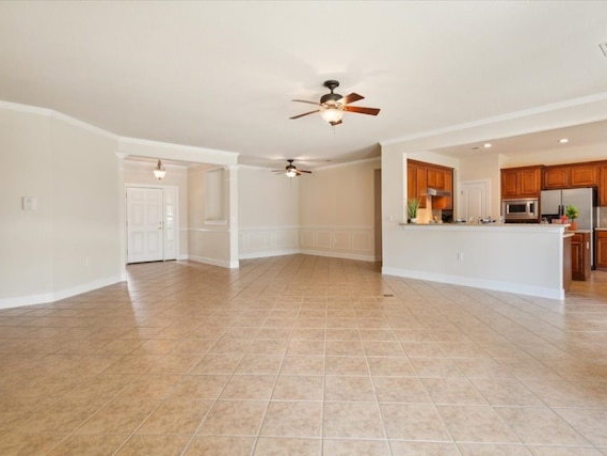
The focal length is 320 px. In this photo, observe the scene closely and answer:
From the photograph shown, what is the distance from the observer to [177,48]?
292 centimetres

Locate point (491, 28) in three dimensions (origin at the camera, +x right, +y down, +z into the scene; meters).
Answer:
(1.54, -1.64, 2.59)

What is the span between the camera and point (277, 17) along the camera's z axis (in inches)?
97.2

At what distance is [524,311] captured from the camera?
391 centimetres

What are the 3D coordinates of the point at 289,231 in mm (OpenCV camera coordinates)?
(-436, 104, 10255)

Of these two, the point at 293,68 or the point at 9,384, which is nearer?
the point at 9,384

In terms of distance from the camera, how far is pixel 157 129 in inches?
218

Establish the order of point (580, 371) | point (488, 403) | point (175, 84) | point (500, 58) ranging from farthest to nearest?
point (175, 84) → point (500, 58) → point (580, 371) → point (488, 403)

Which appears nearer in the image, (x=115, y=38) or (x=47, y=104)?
(x=115, y=38)

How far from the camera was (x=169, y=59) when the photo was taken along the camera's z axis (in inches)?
123

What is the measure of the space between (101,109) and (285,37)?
322cm

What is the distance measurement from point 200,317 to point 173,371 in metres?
1.38

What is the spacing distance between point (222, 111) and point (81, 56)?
5.89ft

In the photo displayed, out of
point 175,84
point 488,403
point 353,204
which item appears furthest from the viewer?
point 353,204

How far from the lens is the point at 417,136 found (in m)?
5.83

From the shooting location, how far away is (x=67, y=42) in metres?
2.84

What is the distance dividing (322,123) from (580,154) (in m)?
5.99

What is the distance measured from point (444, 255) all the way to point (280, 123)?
3.69 metres

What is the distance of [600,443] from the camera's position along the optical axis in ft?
5.40

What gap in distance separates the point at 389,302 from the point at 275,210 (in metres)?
6.08

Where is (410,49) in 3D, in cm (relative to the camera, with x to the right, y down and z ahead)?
(98, -164, 291)

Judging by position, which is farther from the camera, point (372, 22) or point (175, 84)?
point (175, 84)

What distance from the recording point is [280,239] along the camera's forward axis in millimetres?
10042
